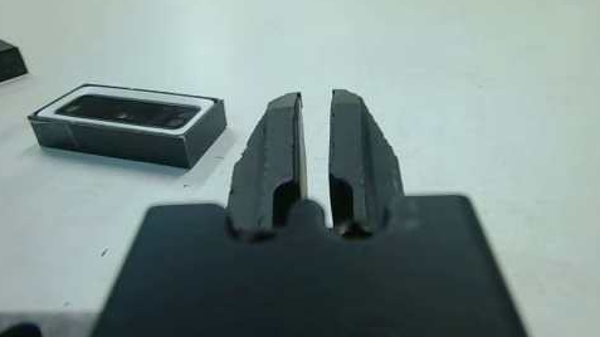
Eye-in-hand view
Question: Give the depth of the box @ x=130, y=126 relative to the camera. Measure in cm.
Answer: The camera is 21.8 cm from the box @ x=130, y=126.

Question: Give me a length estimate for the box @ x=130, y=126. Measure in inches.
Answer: Maybe 4.4 in.

